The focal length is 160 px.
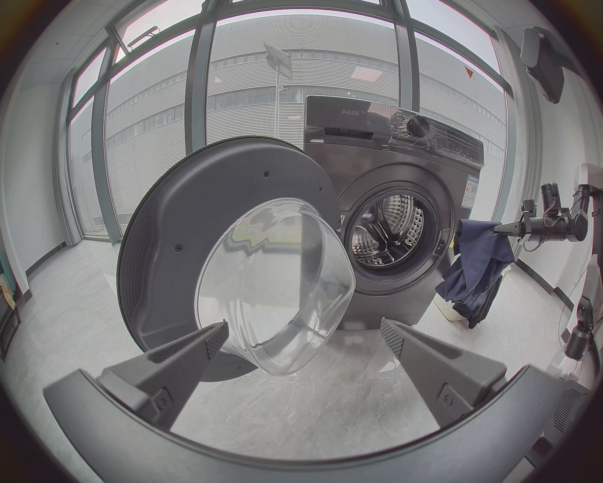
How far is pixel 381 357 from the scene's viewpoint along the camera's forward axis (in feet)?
1.754

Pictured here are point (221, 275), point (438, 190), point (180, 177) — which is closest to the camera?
point (180, 177)

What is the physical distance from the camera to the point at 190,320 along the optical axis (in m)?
0.161

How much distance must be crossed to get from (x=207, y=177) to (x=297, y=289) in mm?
245

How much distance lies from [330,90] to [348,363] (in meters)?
1.544

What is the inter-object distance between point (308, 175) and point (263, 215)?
10.3cm

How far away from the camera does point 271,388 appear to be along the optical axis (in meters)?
0.433

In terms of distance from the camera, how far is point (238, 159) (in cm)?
15.5

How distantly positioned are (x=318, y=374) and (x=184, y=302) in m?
0.573

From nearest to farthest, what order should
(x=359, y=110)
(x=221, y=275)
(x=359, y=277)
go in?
(x=221, y=275) < (x=359, y=110) < (x=359, y=277)

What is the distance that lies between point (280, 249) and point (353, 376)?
1.919 feet

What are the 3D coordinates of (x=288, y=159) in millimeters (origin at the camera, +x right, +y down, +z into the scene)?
(-18, -108, 205)

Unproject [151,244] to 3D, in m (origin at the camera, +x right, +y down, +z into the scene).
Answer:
(-0.133, 0.004, 0.113)

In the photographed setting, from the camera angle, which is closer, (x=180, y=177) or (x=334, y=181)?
(x=180, y=177)

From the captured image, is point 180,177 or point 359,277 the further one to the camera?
point 359,277

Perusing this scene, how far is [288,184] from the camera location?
22.1 cm

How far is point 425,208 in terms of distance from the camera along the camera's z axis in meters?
0.425

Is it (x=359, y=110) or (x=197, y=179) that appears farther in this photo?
(x=359, y=110)

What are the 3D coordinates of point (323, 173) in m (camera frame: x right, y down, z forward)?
(0.041, -0.121, 0.283)

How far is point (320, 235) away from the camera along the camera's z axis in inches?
11.20

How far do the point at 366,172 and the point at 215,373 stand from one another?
0.527 metres

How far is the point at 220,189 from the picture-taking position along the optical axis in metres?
0.151

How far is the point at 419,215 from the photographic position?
1.579 ft
